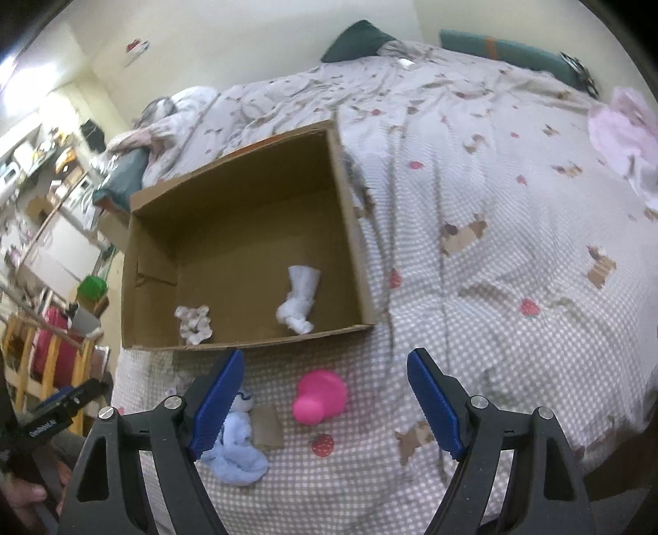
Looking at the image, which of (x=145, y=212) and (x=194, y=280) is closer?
(x=145, y=212)

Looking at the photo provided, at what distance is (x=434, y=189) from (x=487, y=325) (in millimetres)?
196

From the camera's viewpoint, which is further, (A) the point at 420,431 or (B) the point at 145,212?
(B) the point at 145,212

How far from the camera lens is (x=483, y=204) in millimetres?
260

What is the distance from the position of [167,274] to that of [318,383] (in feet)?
0.91

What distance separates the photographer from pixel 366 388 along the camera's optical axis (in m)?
0.20

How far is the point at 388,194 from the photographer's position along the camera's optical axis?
319 mm

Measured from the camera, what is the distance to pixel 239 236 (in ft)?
1.06

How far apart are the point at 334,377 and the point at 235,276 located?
7.39 inches

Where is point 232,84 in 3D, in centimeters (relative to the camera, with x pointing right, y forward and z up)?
(-59.9, 114.4, 126.7)

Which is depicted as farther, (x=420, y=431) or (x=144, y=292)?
(x=144, y=292)

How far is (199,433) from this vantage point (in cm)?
6.3

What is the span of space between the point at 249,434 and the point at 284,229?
0.23 m

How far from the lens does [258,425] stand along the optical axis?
210 millimetres

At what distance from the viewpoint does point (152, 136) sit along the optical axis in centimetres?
50.2

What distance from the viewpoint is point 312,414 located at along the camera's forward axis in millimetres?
183

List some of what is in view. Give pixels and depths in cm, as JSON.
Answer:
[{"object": "white cloth", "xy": [298, 305], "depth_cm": 25.9}, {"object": "cardboard box", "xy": [247, 231], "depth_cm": 32.1}, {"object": "bed", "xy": [473, 309], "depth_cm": 21.5}, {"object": "pink toy", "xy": [319, 395], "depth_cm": 18.9}, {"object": "patterned cloth", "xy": [452, 302], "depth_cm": 23.6}]

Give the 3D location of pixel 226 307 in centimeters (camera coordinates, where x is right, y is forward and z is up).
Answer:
(-12.8, 30.4, -2.8)
